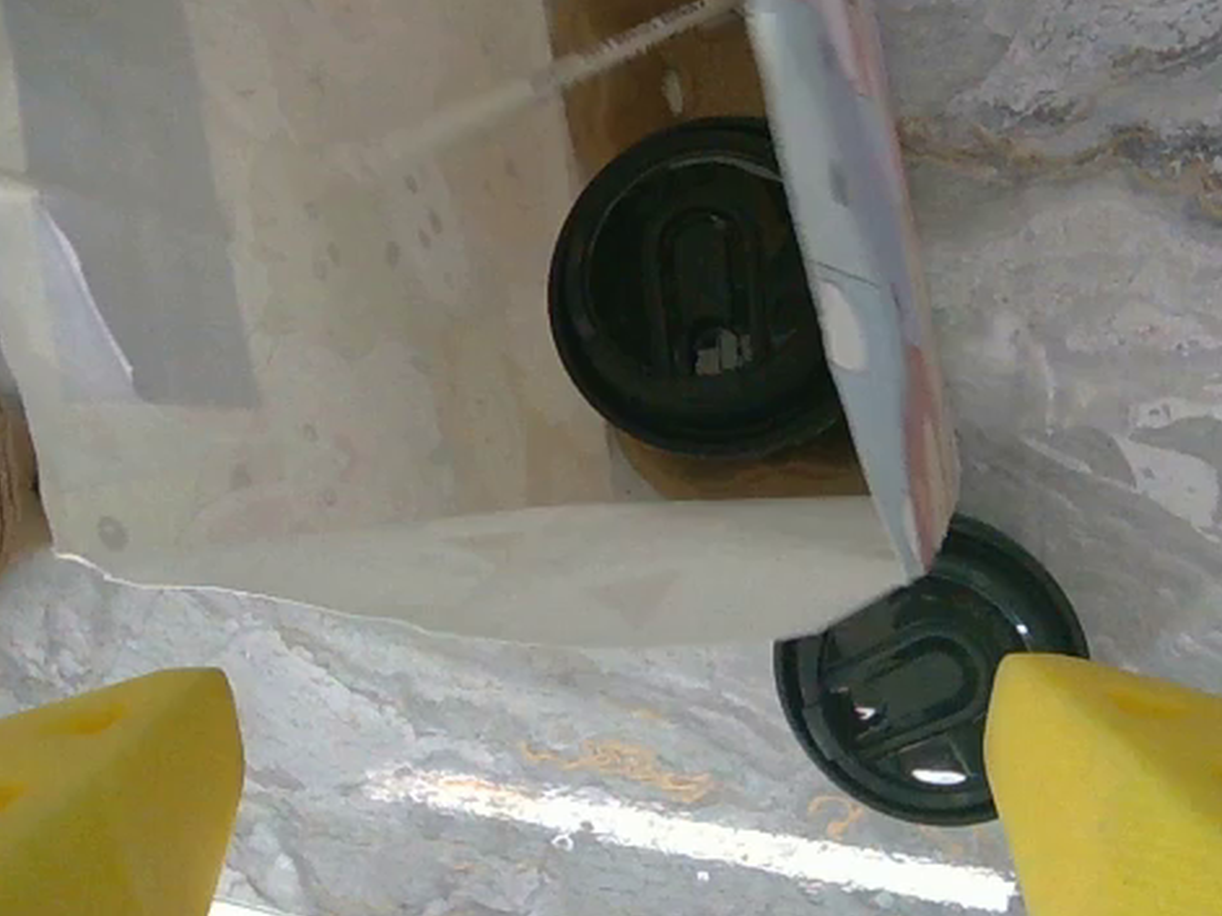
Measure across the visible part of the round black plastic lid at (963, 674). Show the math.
Actual size ≈ 8.5 cm
Opposite edges: (826, 773), (1064, 603)
Size in pixels = sqrt((1064 - 826)^2 + (773 - 603)^2) = 292 px
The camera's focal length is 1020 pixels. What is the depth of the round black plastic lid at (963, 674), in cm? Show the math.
Depth = focal length * actual size / size in pixels = 1020 * 8.5 / 292 = 29.7 cm
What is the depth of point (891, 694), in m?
0.285
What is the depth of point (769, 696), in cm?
36.2
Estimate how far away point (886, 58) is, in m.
0.376
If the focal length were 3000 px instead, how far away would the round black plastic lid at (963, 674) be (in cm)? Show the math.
Depth = focal length * actual size / size in pixels = 3000 * 8.5 / 292 = 87.3 cm
